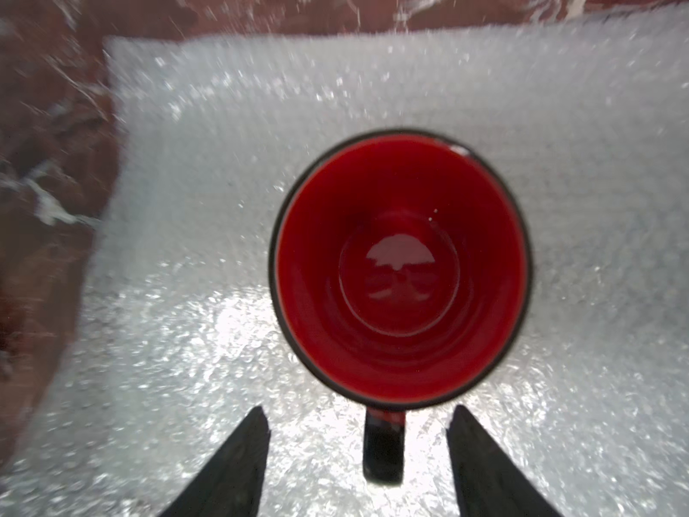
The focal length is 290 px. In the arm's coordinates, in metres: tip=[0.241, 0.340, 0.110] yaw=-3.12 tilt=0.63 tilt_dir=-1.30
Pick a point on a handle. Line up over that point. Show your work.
Handle: pixel (383, 448)
Going straight down, the gripper lands at: (362, 410)
Gap right in the image: about 0.008 m
Gap up in the image: about -0.011 m
Image right, in the arm's axes = (cos(yaw), sin(yaw)) = (cos(-3.12), sin(-3.12)) = (-1.000, -0.022)
Image up, in the arm's axes = (-sin(yaw), cos(yaw)) = (0.022, -1.000)
Move = gap right * image right + gap up * image up = 0.008 * (-1.000, -0.022) + (-0.011) * (0.022, -1.000) = (-0.008, 0.011) m
Goal = tip + move = (0.241, 0.340) + (-0.008, 0.011) = (0.233, 0.351) m
Length of the move = sqrt((-0.008)^2 + 0.011^2) = 0.014 m
Lined up already (within 0.02 m)? 0.014 < 0.02, so yes
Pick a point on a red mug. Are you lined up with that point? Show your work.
Red mug: pixel (401, 268)
Going straight down, the gripper lands at: (362, 410)
Gap right in the image: about 0.012 m
Gap up in the image: about 0.055 m
Image right, in the arm's axes = (cos(yaw), sin(yaw)) = (cos(-3.12), sin(-3.12)) = (-1.000, -0.022)
Image up, in the arm's axes = (-sin(yaw), cos(yaw)) = (0.022, -1.000)
Move = gap right * image right + gap up * image up = 0.012 * (-1.000, -0.022) + 0.055 * (0.022, -1.000) = (-0.011, -0.055) m
Goal = tip + move = (0.241, 0.340) + (-0.011, -0.055) = (0.230, 0.285) m
Length of the move = sqrt((-0.011)^2 + (-0.055)^2) = 0.056 m
Lined up (within 0.02 m)? 0.056 >= 0.02, so no
